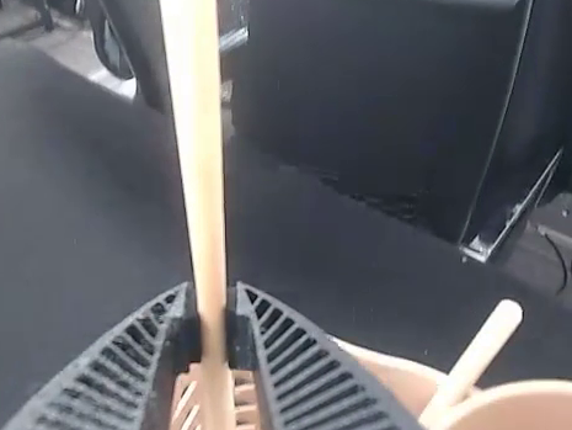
* **pixel [96, 304] range from camera:** 34cm
* **more distant: pixel [59, 258] or pixel [39, 382]:** pixel [59, 258]
* **3D distance between pixel [423, 26] and pixel [39, 382]:** 32cm
* **distance camera to pixel [176, 274]:** 37cm
* **distance camera to pixel [145, 133]:** 46cm
* **pixel [423, 26] range from camera:** 38cm
* **range to pixel [170, 201]:** 41cm
* **Euclidean distance pixel [176, 274] to pixel [59, 258]:** 8cm
